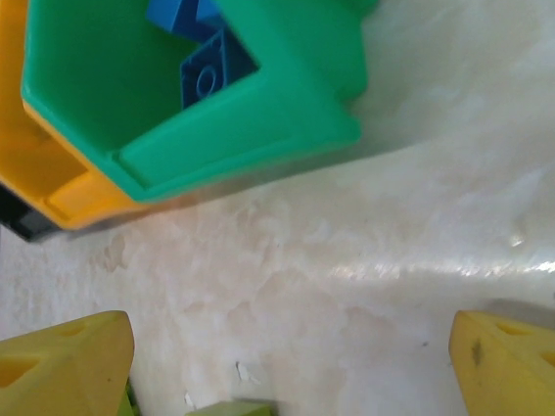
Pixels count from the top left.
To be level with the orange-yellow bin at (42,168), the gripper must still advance 16.5 centimetres.
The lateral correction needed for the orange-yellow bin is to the left.
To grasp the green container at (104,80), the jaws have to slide left.
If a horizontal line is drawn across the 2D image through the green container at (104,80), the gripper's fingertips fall below it.
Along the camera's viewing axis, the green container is 16.8 centimetres out.
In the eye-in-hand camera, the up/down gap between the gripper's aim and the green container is 4.1 centimetres up.
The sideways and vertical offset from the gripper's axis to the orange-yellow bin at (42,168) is 16.4 centimetres left and 2.8 centimetres down.
